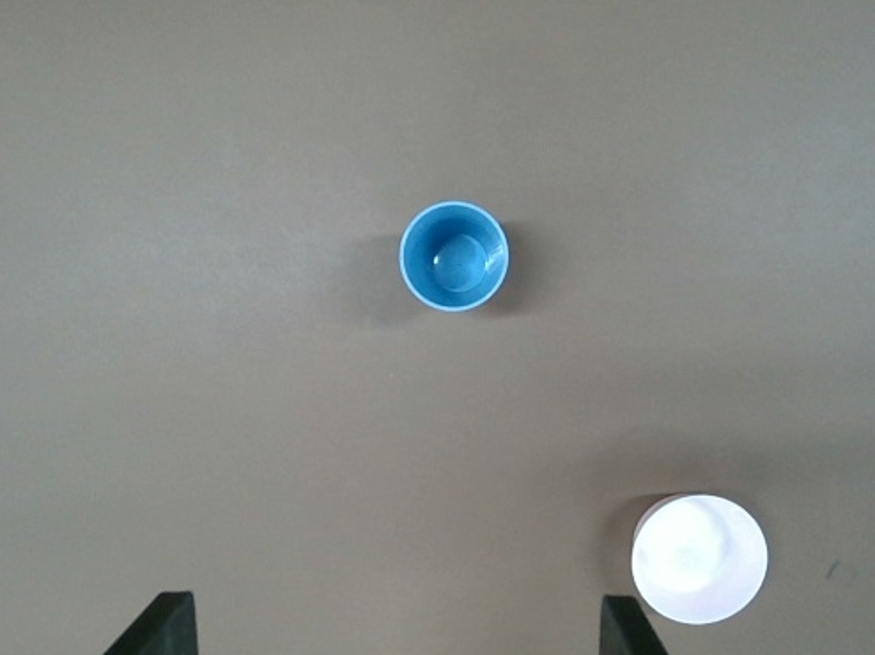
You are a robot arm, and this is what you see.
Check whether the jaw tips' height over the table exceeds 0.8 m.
no
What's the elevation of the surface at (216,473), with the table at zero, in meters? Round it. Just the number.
0.00
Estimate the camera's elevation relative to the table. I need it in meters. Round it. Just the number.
0.63
